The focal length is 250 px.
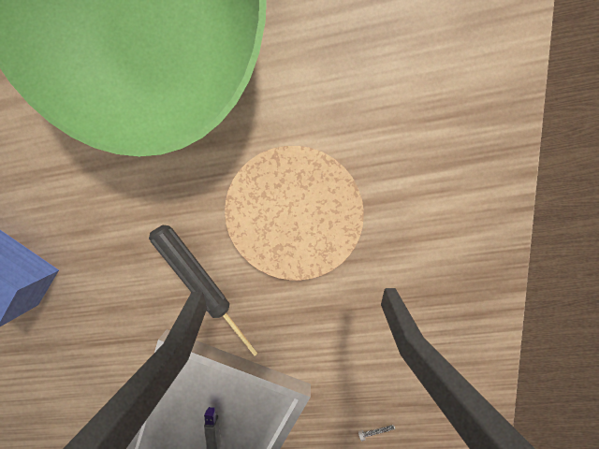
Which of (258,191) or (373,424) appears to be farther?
(373,424)

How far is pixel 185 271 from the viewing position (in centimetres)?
17.6

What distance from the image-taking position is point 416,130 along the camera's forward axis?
0.506 feet

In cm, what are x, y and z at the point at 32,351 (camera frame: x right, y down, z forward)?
(-24.3, 11.5, 23.1)

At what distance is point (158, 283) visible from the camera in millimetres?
200

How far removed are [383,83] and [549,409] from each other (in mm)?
1723

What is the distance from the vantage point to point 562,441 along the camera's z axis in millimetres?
1189

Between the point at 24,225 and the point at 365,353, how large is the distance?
0.282 metres

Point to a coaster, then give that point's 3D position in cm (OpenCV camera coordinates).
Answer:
(294,212), at (-0.3, -0.8, 17.1)

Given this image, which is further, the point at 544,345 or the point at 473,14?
the point at 544,345

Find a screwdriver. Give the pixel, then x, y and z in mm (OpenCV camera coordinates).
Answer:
(193,275), at (-74, 36, 177)

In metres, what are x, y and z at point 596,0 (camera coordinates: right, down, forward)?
(0.829, -0.625, 0.708)

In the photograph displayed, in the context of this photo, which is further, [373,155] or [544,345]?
[544,345]

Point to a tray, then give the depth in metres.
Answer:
(231,401), 0.228 metres

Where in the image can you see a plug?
(211, 429)

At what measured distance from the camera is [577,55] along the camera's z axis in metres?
0.748

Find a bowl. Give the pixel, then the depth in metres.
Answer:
[131,66], 0.151 metres

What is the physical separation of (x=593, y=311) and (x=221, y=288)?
4.813 feet

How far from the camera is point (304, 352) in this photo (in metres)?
0.210

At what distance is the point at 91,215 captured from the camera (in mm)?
186

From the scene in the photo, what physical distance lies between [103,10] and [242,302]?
202mm

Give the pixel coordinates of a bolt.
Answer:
(374, 431)

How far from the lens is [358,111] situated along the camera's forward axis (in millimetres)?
153
